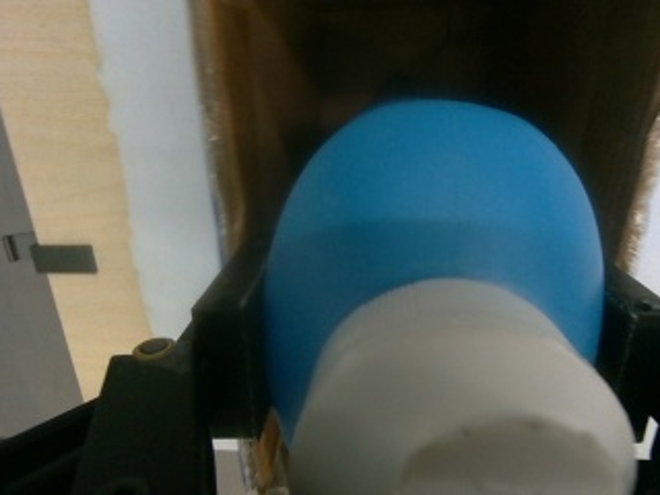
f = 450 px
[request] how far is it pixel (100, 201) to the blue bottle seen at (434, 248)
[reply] 30.0 centimeters
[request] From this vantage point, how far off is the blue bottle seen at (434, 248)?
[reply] 7.2 centimeters
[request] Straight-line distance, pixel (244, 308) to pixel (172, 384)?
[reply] 1.6 centimeters
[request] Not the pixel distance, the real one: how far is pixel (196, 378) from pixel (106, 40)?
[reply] 27.1 centimeters
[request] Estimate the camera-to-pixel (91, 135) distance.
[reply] 29.9 centimeters
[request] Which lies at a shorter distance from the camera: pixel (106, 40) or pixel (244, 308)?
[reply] pixel (244, 308)
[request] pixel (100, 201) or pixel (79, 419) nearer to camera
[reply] pixel (79, 419)
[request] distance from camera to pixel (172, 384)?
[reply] 6.9 centimeters
